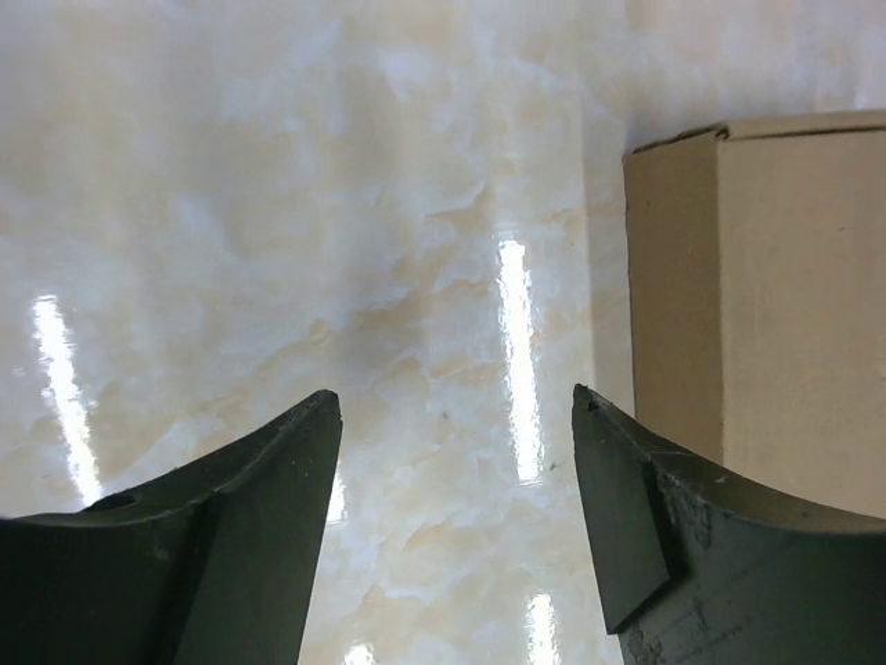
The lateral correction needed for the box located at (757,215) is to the right.
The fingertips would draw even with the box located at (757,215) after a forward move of 64 millimetres.
